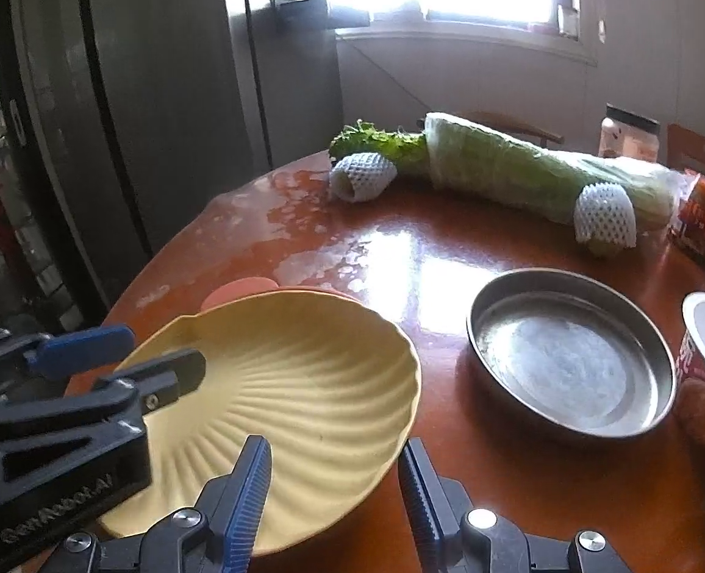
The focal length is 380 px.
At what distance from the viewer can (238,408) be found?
15.6 centimetres

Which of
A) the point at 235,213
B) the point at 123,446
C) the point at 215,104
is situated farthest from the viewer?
the point at 215,104

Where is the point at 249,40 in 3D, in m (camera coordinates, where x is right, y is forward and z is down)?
(-0.224, 0.718, -0.585)

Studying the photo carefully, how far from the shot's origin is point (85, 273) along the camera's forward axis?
4.309 ft

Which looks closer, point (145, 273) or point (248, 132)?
point (145, 273)

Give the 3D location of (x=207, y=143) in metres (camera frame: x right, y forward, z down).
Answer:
(-0.348, 0.835, -0.364)

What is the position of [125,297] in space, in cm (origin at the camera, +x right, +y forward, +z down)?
(-19.4, 28.2, 0.3)

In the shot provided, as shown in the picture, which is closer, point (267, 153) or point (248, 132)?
point (248, 132)

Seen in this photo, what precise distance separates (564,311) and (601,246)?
10.8 centimetres

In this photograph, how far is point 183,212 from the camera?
0.988m

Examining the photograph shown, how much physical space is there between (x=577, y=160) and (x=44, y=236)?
181.3cm

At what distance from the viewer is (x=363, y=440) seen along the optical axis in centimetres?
12.9

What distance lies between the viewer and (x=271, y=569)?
115 millimetres

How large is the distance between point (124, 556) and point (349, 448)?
0.088 metres

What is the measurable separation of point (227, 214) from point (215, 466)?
1.058 feet

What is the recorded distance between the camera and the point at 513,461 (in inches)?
5.95

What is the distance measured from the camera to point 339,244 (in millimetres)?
323

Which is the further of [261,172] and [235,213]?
[261,172]

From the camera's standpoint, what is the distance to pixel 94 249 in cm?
124.3

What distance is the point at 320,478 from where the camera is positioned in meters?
0.116

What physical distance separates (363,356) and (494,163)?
0.932 feet

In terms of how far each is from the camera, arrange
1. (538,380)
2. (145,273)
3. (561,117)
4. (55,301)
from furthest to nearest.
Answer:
(55,301) → (561,117) → (145,273) → (538,380)

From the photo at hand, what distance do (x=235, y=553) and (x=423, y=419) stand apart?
0.127 meters
